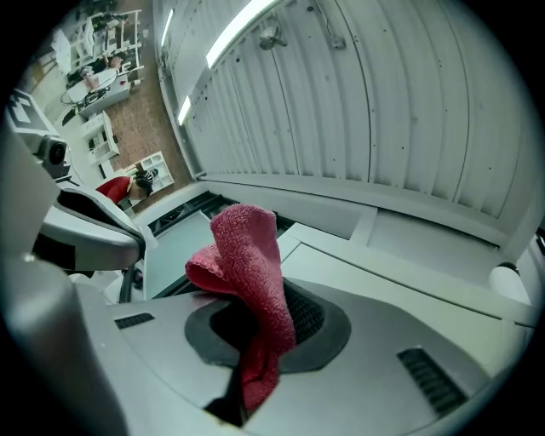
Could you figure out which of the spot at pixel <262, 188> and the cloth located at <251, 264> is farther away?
Comparing the spot at pixel <262, 188> with the cloth located at <251, 264>, the object at greater depth is the spot at pixel <262, 188>.

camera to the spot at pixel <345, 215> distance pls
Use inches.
Measured from the camera, the spot at pixel <345, 215> is 36.3 inches away.

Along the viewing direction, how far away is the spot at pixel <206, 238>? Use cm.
Measured from the camera, the spot at pixel <206, 238> is 160.2 centimetres away.

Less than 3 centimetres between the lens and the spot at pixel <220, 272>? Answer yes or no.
no

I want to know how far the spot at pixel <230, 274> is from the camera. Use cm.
From where the picture was taken, the spot at pixel <230, 274> is about 6.3 centimetres away.

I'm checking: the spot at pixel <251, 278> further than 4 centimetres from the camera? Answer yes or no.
yes

